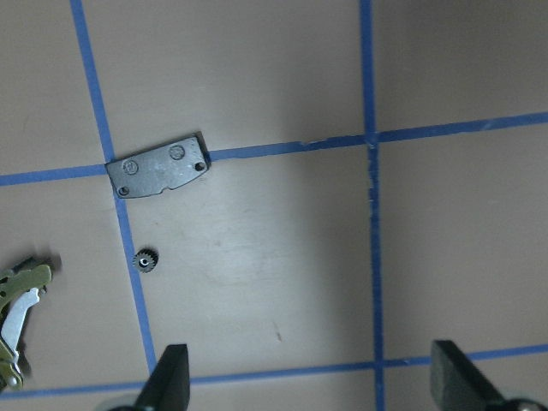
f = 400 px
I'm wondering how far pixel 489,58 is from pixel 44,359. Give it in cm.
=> about 52.8 cm
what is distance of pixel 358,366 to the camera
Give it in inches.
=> about 16.6 in
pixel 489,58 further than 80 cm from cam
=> no
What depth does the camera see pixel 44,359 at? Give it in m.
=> about 0.425 m
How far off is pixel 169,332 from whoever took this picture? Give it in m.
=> about 0.415 m
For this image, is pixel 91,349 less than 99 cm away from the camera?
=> yes
